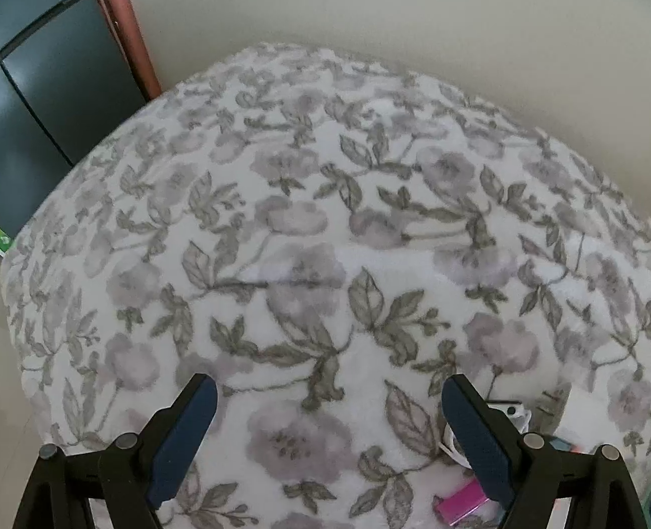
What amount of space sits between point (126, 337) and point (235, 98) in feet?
1.18

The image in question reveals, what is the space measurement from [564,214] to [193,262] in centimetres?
37.1

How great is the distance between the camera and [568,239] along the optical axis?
23.1 cm

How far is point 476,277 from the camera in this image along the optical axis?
0.726ft

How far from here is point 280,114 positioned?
14.08 inches

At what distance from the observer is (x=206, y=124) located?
369 mm

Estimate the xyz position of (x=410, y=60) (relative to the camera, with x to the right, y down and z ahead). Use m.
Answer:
(0.135, -0.337, 0.409)

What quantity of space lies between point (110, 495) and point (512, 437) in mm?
105

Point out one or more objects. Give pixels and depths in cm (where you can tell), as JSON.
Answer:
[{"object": "magenta stick", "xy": [462, 500], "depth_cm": 13.6}, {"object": "pink upright strip", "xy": [129, 35]}, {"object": "white band", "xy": [512, 413]}, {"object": "dark cabinet", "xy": [4, 99]}]

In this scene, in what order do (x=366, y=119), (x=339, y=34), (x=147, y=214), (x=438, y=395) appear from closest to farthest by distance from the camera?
1. (x=438, y=395)
2. (x=147, y=214)
3. (x=366, y=119)
4. (x=339, y=34)

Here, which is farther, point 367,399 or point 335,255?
point 335,255

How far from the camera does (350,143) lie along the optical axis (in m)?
0.32

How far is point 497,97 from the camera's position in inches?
13.95

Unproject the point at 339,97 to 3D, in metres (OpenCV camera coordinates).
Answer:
(0.017, -0.223, 0.367)

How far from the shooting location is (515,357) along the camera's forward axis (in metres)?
0.19

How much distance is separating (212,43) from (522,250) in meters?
0.93

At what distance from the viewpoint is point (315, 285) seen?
0.763ft
